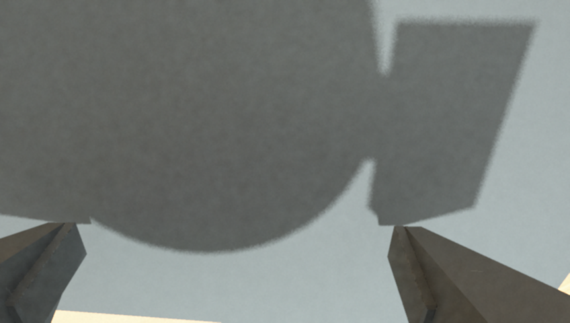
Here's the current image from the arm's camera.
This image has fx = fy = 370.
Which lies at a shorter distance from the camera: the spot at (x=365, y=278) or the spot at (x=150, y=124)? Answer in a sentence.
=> In this photo, of the spot at (x=365, y=278) and the spot at (x=150, y=124), the one closer to the camera is the spot at (x=150, y=124).
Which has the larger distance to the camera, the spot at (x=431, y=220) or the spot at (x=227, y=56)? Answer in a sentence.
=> Measured from the camera, the farther of the spot at (x=431, y=220) and the spot at (x=227, y=56) is the spot at (x=431, y=220).
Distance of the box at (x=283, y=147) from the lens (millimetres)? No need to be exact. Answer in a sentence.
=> The box at (x=283, y=147) appears at a camera distance of 81 mm.
